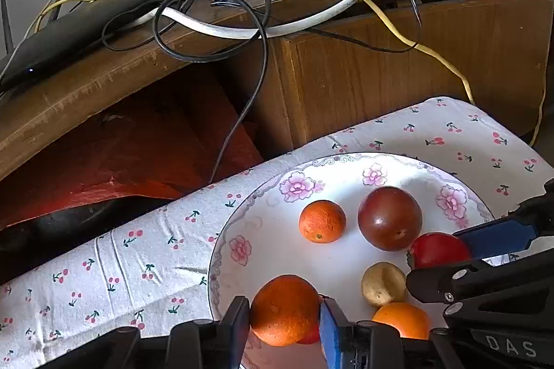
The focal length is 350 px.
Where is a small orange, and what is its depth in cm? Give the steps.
Pixel: (322, 221)
Edge pixels: (299, 221), (345, 221)
Apparent size = 345 - 299 = 46 px
Physical size ≈ 3.0 cm
Depth = focal length * physical size / apparent size = 350 * 3.0 / 46 = 22.8 cm
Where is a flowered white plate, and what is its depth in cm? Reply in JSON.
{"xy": [262, 244], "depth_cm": 23.9}
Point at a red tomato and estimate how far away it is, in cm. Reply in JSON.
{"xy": [432, 249], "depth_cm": 16.9}
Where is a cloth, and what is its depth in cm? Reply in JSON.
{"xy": [141, 274], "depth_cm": 24.9}
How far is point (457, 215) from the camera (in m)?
0.21
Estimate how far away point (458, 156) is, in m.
0.28
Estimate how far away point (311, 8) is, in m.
0.23
